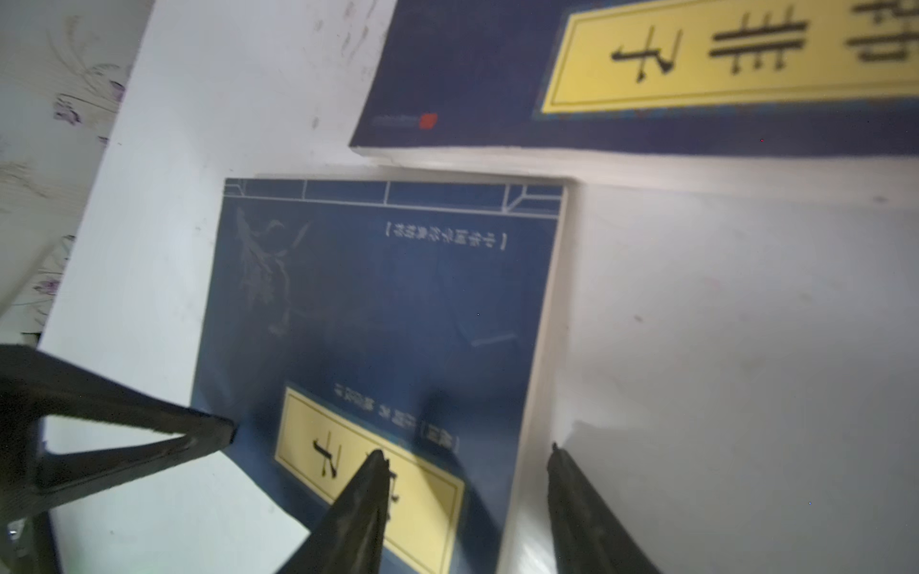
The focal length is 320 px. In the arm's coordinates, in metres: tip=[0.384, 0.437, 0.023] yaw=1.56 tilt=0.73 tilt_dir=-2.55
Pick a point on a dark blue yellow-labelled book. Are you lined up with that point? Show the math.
Dark blue yellow-labelled book: at (388, 308)
Going straight down, the gripper lands at: (468, 462)
Offset right in the image ≈ -0.032 m
Offset up in the image ≈ 0.046 m
Image right, in the arm's axes = (cos(yaw), sin(yaw)) = (cos(1.56), sin(1.56)) = (0.011, 1.000)
Image up, in the arm's axes = (-sin(yaw), cos(yaw)) = (-1.000, 0.011)
Move = offset right × image right + offset up × image up = -0.032 × (0.011, 1.000) + 0.046 × (-1.000, 0.011) = (-0.046, -0.031) m
New position = tip + move = (0.384, 0.437) + (-0.046, -0.031) = (0.338, 0.406) m
Distance to move = √((-0.046)² + (-0.031)²) = 0.055 m
Lined up (within 0.02 m)? 0.055 ≥ 0.02, so no
